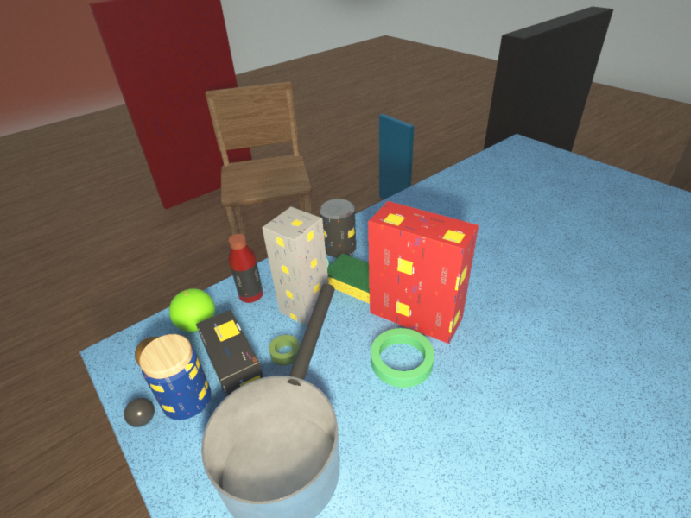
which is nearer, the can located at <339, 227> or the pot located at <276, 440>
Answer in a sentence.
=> Pretty sure it's the pot.
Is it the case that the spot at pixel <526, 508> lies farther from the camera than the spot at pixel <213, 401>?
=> no
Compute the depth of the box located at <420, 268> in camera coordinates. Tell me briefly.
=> About 703 mm.
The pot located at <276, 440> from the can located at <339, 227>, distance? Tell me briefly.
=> Somewhere around 433 mm.
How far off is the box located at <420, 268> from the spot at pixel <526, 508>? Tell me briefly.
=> 350 mm or so.
